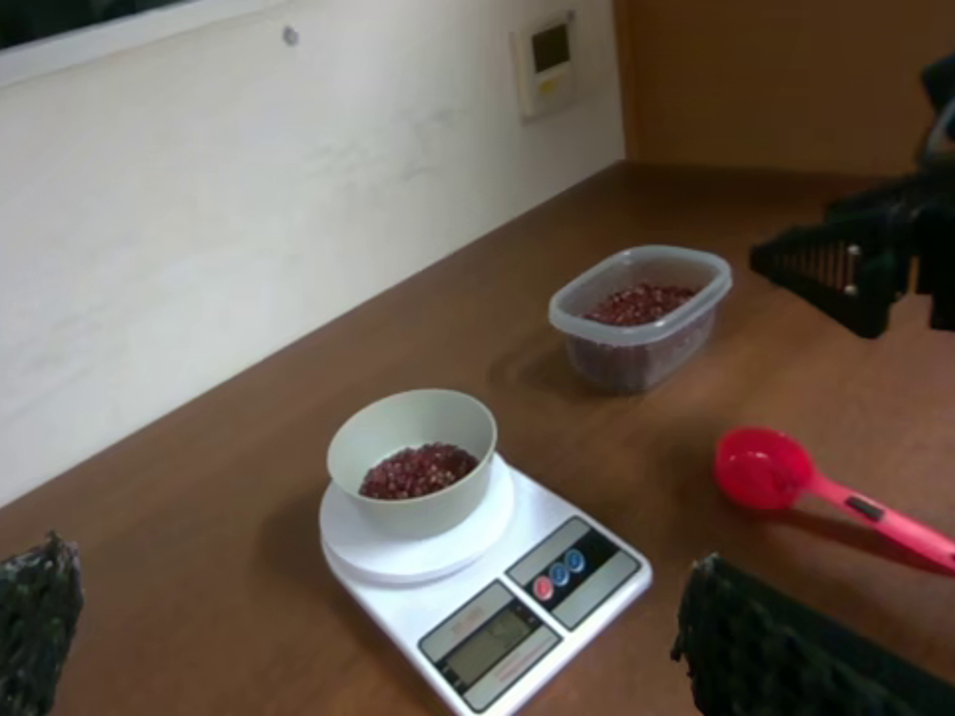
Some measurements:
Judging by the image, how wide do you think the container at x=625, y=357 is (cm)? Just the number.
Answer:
16.7
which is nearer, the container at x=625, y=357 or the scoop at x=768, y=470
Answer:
scoop
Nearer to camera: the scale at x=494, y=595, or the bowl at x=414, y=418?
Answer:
scale
